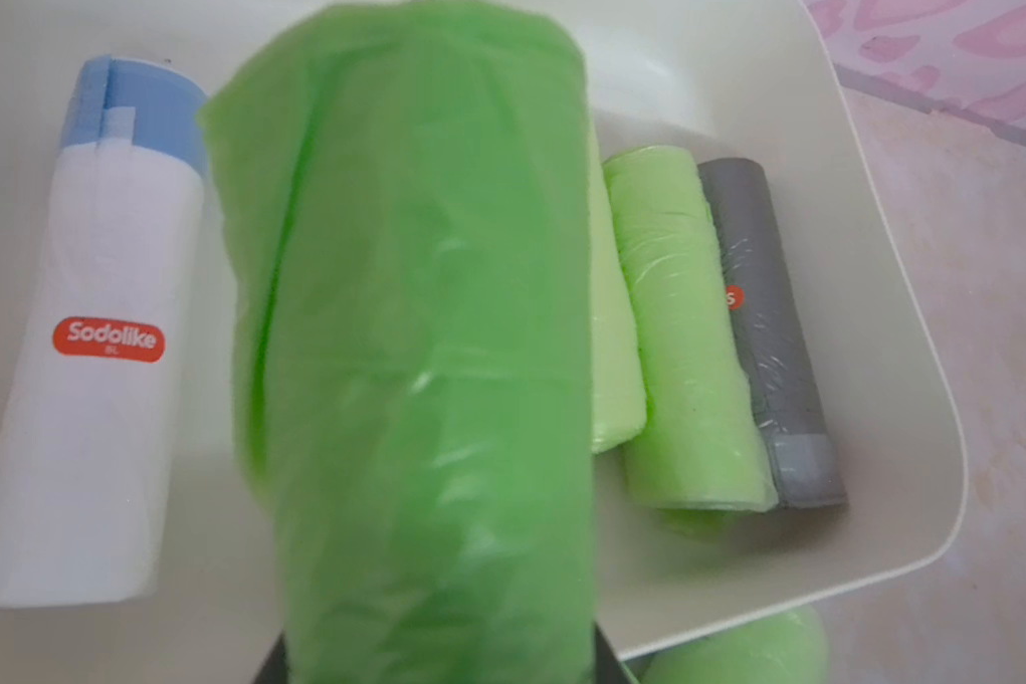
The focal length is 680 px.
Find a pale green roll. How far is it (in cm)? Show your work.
Pixel: (695, 457)
Opposite edges: (623, 153), (706, 508)
Span in the image = sqrt((706 - 623)**2 + (508 - 153)**2) = 365 px
True span ~ 13.6 cm
Depth = focal length * true span / span in the image = 680 * 13.6 / 365 = 25.3 cm
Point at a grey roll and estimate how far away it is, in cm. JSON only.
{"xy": [769, 336], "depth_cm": 28.7}
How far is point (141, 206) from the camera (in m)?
0.199
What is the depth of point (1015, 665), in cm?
34.0
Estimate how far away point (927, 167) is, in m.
0.459
